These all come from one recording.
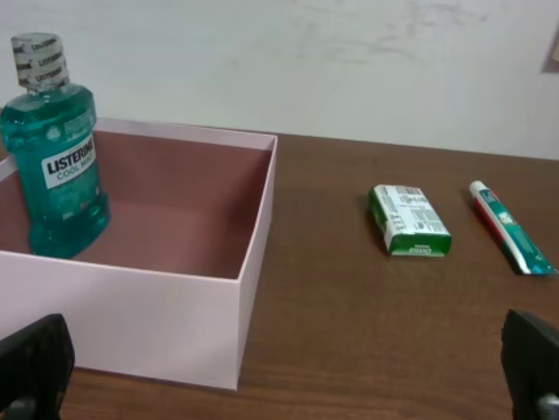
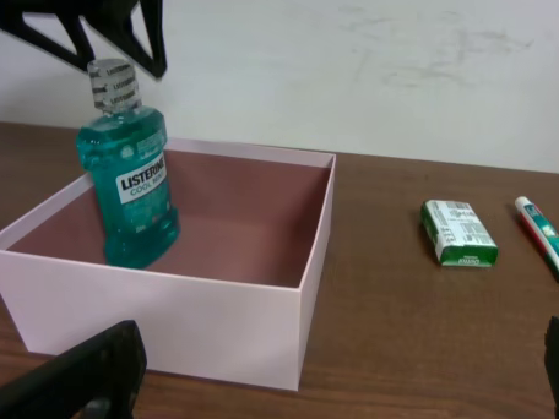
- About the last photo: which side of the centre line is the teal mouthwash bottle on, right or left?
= left
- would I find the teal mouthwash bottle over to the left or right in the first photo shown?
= left
